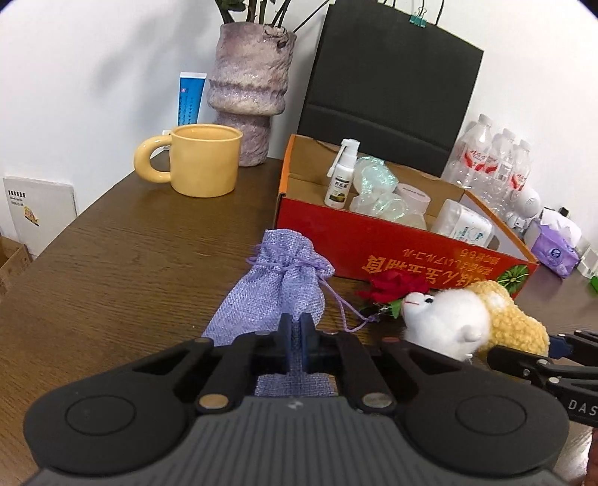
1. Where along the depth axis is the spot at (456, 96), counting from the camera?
341 millimetres
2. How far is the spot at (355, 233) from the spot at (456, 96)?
329 millimetres
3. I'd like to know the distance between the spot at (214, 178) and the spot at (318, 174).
172 millimetres
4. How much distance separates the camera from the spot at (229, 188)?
353 millimetres
